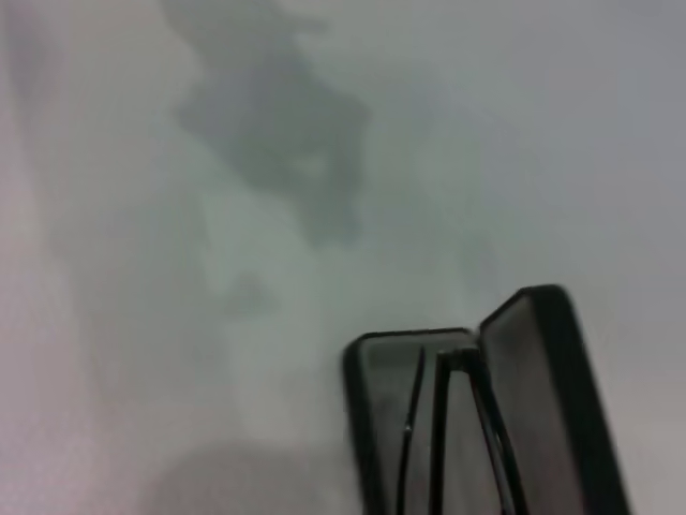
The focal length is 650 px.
* **the surface at (399,32) range from camera:** 37 centimetres
* **farthest of the surface at (10,53) and the surface at (577,363):** the surface at (10,53)
* **the surface at (413,297) depth estimate:** 30 centimetres
* **the surface at (157,86)/the surface at (539,350) farther from lens:** the surface at (157,86)
* **distance from the surface at (399,32) to the surface at (413,297):** 16 centimetres
